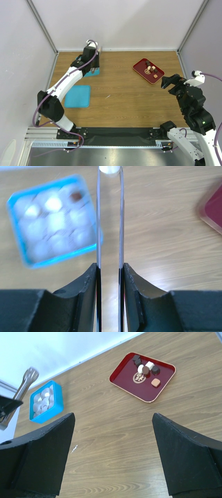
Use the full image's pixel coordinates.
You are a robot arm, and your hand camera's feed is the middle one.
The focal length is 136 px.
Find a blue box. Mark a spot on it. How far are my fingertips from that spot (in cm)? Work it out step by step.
Where the fingertips would meet: at (110, 266), depth ≈ 14.9 cm
Blue box: at (63, 256), depth ≈ 32.9 cm
Ahead = object depth - fingertip depth = 32.9 - 14.9 = 18.0 cm
Right of the fingertips ≈ -11.7 cm
Down from the fingertips ≈ -0.2 cm
Distance = √(ahead² + right² + down²) = √(18.0² + (-11.7)² + (-0.2)²) = 21.5 cm
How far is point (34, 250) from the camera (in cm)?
34.8
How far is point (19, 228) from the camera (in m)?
0.342
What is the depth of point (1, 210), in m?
0.372
